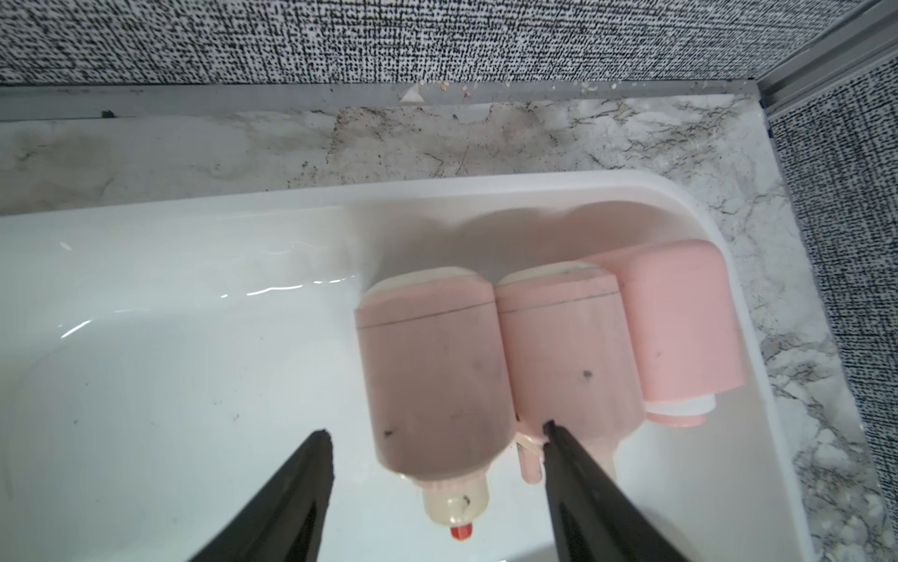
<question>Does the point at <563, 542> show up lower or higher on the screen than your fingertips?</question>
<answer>lower</answer>
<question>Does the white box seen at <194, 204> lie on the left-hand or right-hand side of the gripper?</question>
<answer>left</answer>
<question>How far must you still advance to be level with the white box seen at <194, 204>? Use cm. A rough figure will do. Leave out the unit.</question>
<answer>5</answer>
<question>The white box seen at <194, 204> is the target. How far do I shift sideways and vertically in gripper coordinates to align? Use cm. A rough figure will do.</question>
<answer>9 left, 6 up</answer>
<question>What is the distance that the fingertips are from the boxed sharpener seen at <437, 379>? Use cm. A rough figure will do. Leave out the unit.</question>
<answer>2</answer>
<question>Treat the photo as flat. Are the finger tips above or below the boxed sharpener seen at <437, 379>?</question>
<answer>below</answer>
